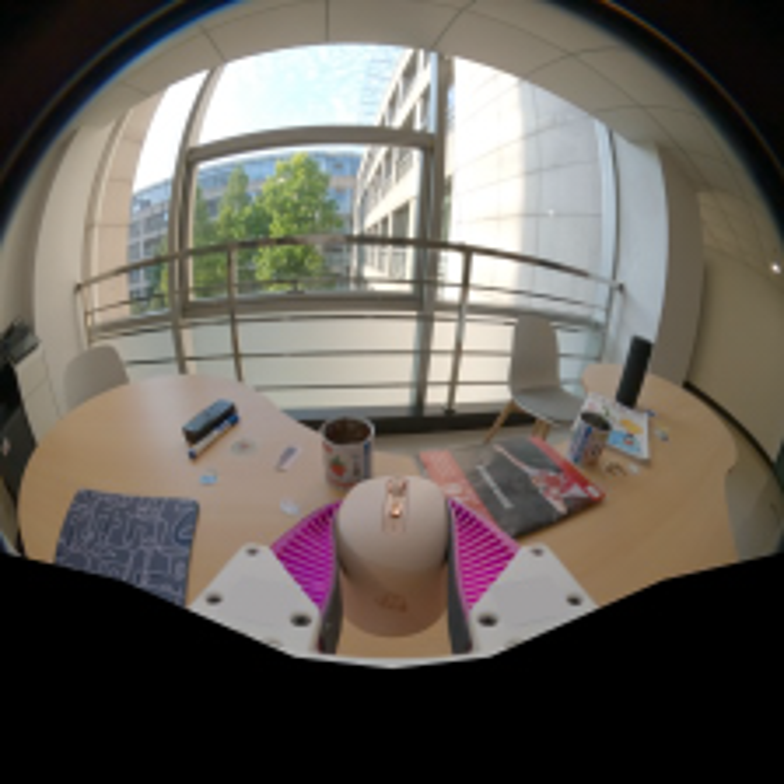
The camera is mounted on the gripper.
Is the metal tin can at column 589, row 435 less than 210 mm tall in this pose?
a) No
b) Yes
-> b) Yes
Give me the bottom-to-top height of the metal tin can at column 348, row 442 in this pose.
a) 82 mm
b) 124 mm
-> a) 82 mm
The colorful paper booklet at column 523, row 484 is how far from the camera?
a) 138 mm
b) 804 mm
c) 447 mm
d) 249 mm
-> c) 447 mm
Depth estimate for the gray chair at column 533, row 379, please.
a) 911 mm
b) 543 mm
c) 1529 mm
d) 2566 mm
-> c) 1529 mm
